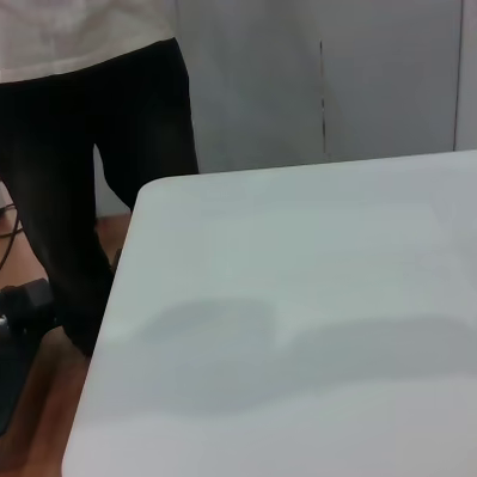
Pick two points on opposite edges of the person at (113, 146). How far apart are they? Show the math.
Physical size: about 37.0 cm
Opposite edges: (3, 181), (190, 122)
Size in pixels = sqrt((190 - 3)^2 + (181 - 122)^2) = 196 px
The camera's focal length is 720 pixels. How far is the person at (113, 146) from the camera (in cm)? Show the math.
Distance from the camera = focal length * physical size / size in pixels = 720 * 37.0 / 196 = 135.9 cm
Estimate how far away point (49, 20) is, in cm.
117.3
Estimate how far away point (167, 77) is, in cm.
135.3
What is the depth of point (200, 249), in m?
0.585
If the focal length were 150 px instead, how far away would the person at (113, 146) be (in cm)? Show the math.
Distance from the camera = focal length * physical size / size in pixels = 150 * 37.0 / 196 = 28.3 cm
